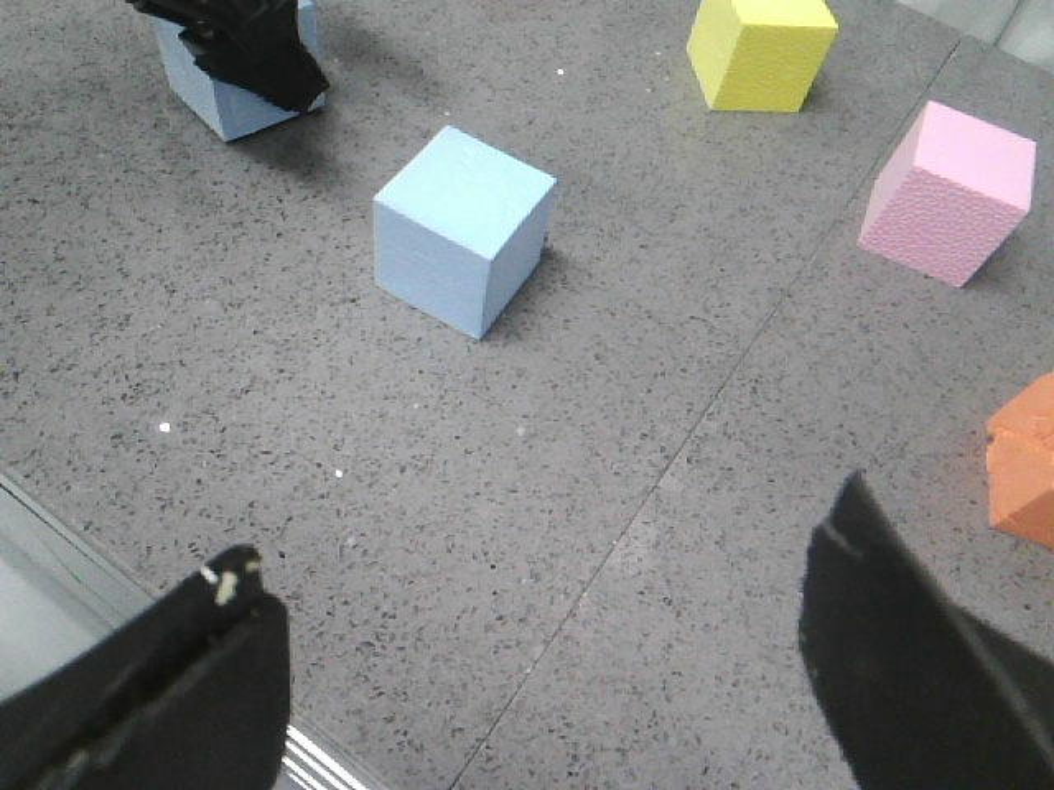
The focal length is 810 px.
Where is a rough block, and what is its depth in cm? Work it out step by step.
Position in the image: (952, 188)
Opposite edges: (921, 270), (982, 121)
Size in the image = sqrt((982 - 921)**2 + (270 - 121)**2) = 161 px
Physical size ~ 8.3 cm
Distance from the camera = focal length * physical size / size in the image = 810 * 8.3 / 161 = 41.8 cm
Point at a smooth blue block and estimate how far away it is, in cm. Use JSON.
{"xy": [233, 111], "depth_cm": 41.7}
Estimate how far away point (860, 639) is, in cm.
9.8
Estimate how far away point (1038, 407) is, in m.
0.36
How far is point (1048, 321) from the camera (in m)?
0.44
